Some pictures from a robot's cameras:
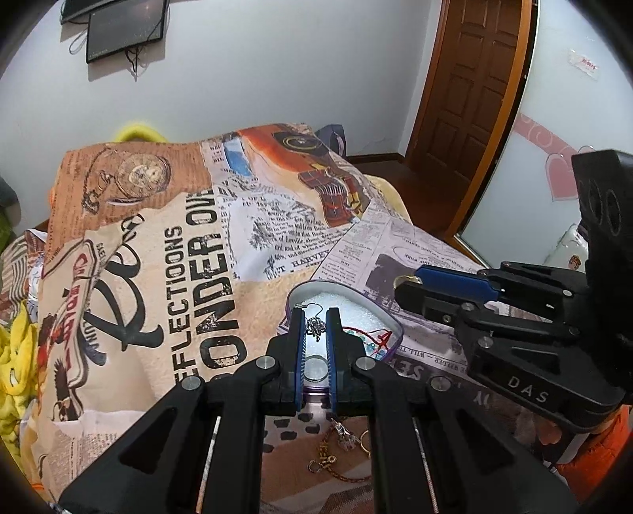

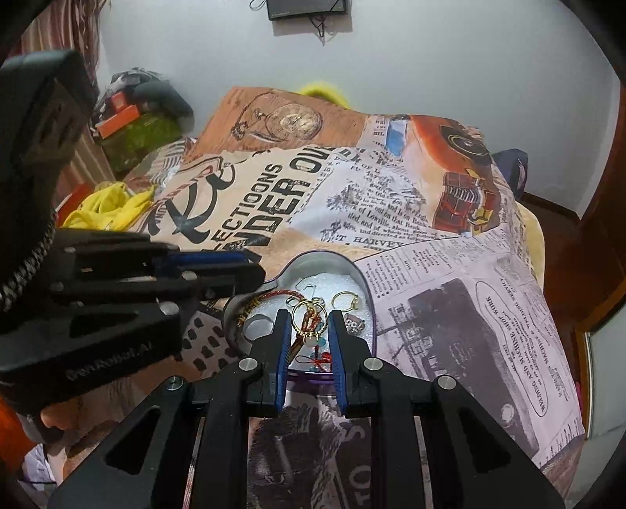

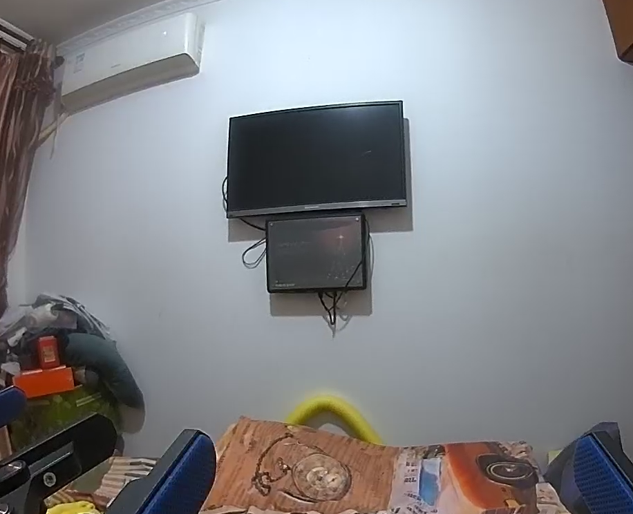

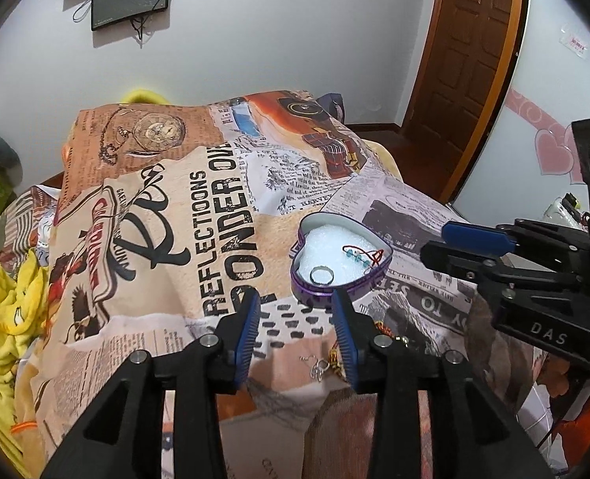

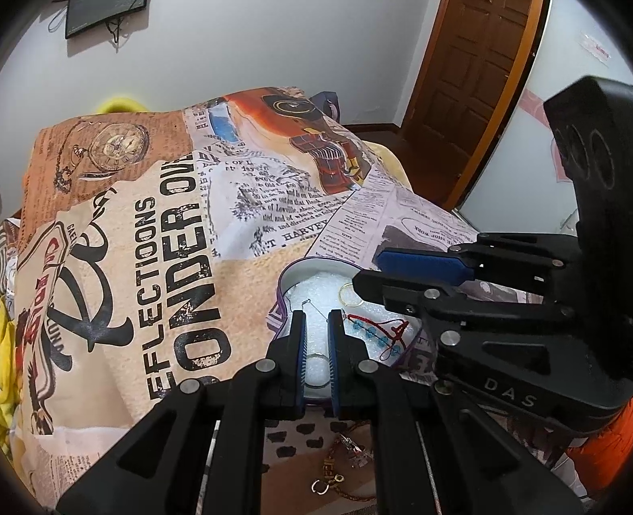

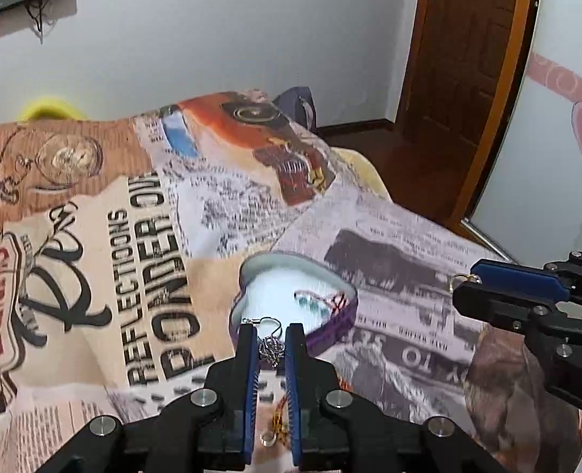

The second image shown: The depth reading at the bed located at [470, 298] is 0.161 m.
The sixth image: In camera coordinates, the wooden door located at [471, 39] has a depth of 1.418 m.
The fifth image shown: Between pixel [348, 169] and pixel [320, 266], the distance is 0.232 m.
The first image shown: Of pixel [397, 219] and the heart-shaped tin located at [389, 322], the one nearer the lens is the heart-shaped tin located at [389, 322].
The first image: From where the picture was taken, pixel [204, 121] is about 1.058 m away.
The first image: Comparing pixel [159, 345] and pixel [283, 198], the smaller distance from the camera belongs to pixel [159, 345].
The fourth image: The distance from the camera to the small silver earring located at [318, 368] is 0.178 m.
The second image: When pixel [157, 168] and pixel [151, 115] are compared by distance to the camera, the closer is pixel [157, 168].
